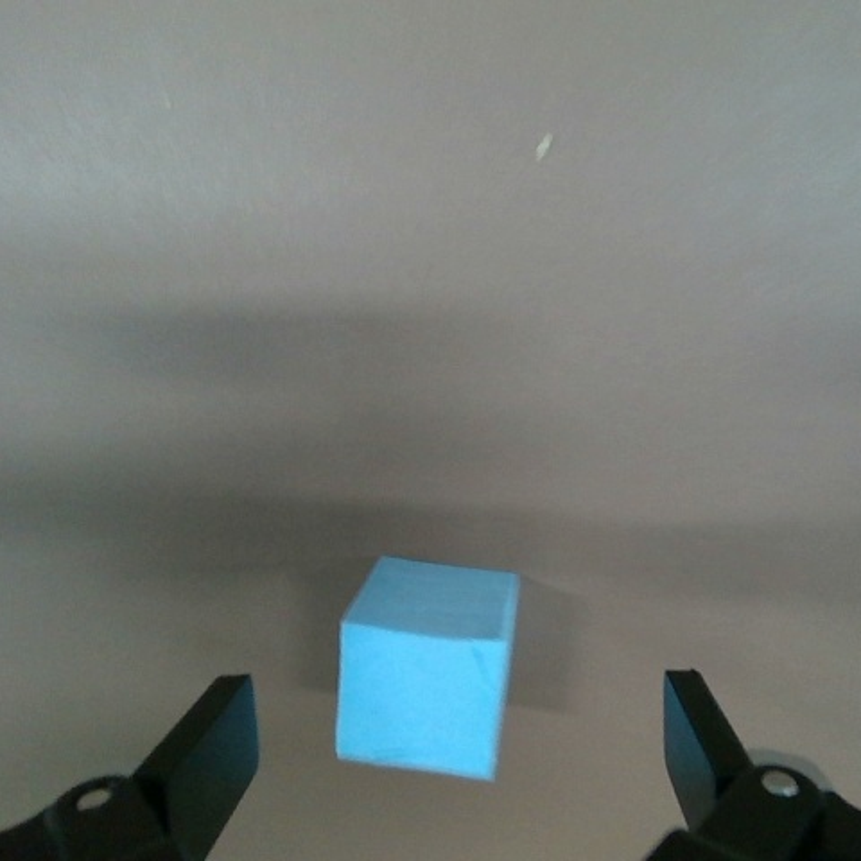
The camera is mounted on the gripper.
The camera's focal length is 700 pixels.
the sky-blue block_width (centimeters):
5.8
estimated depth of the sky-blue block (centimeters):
24.2
